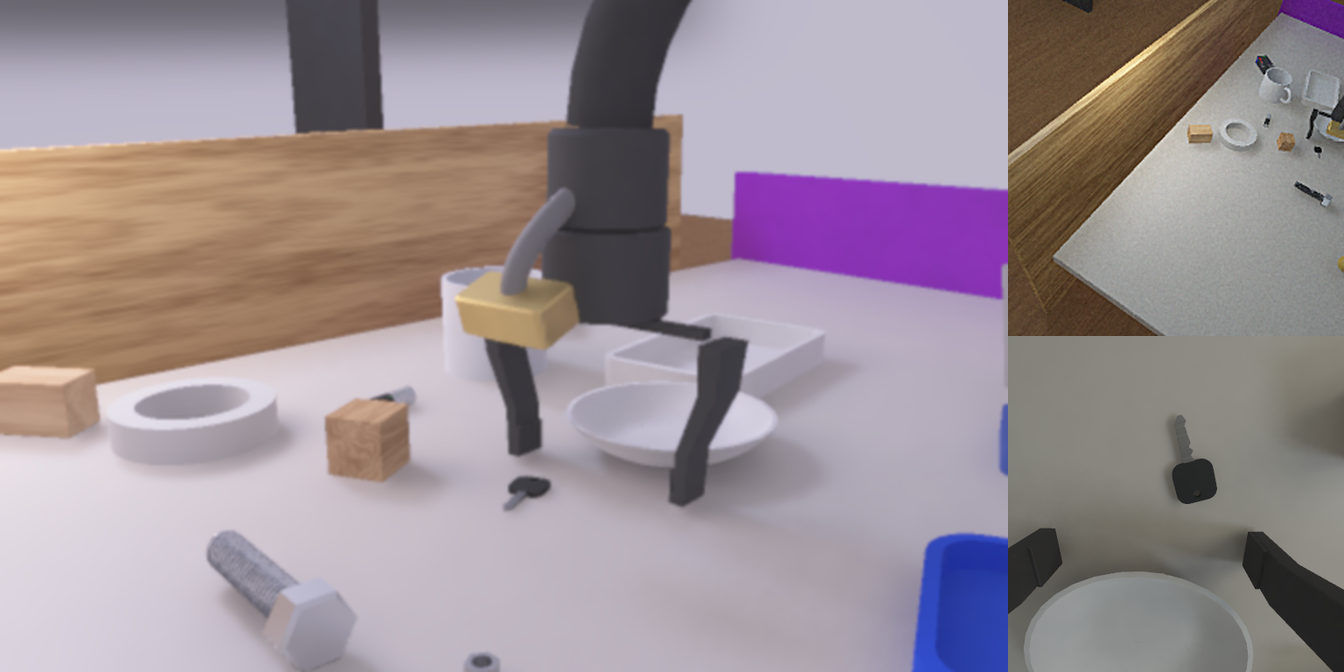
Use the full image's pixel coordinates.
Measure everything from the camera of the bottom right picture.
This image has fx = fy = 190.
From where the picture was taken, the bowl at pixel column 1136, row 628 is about 12.7 centimeters away.
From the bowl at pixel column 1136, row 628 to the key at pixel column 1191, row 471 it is 11.2 centimeters.
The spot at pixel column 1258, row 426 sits 9.3 centimeters from the camera.
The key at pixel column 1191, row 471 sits 9.6 centimeters from the camera.
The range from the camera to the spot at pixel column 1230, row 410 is 9.1 centimeters.
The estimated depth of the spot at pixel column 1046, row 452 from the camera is 9.5 centimeters.
